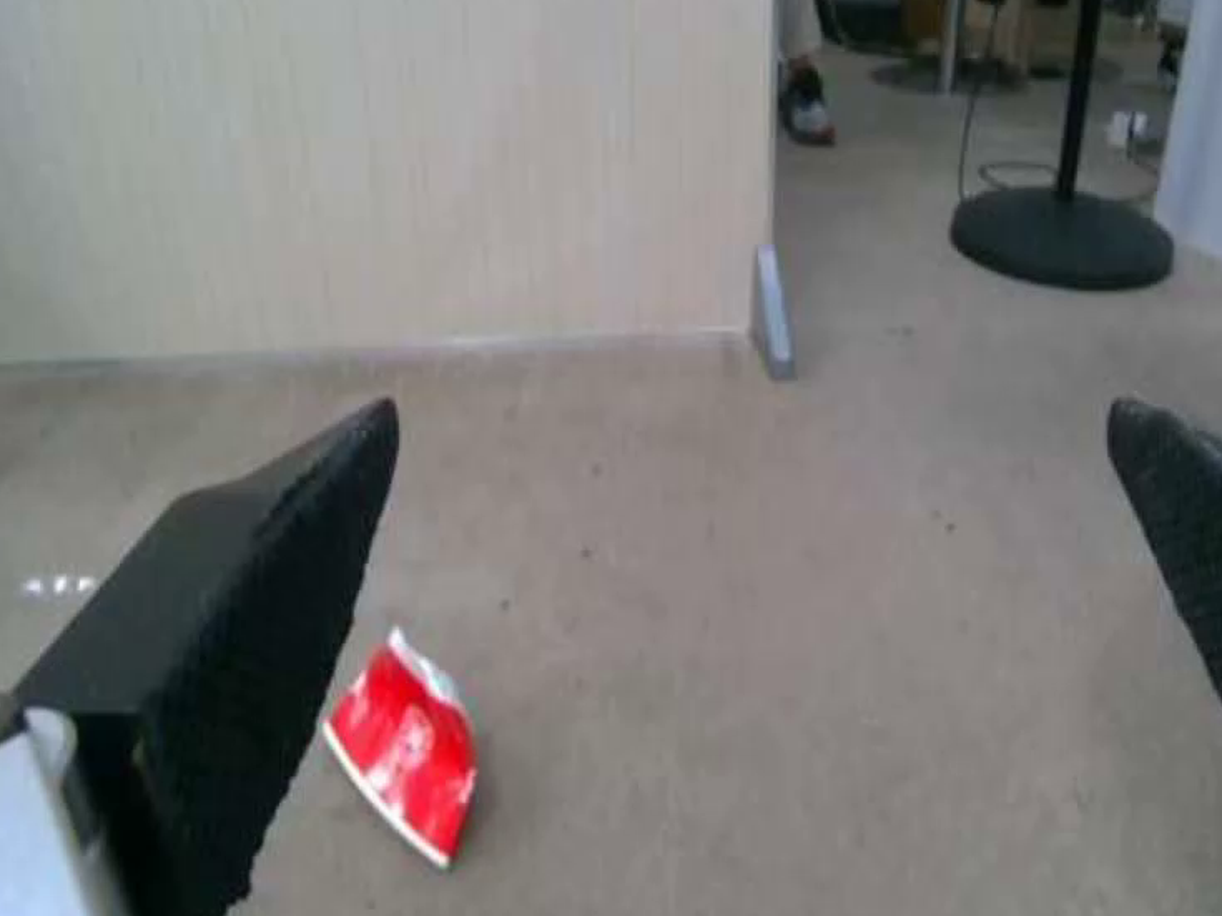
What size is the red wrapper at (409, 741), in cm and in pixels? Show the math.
True size ≈ 12.9 cm
Endpoints: (353, 685), (470, 801)
Size in pixels = √((470 - 353)² + (801 - 685)²) = 165 px
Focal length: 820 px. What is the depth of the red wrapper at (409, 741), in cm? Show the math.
Depth = focal length × true size / size in pixels = 820 × 12.9 / 165 = 64.1 cm
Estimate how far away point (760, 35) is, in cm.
110.3
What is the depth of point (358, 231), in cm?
117.0
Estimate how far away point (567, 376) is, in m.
1.15
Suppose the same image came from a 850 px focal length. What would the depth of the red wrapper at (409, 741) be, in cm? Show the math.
Depth = focal length × true size / size in pixels = 850 × 12.9 / 165 = 66.5 cm
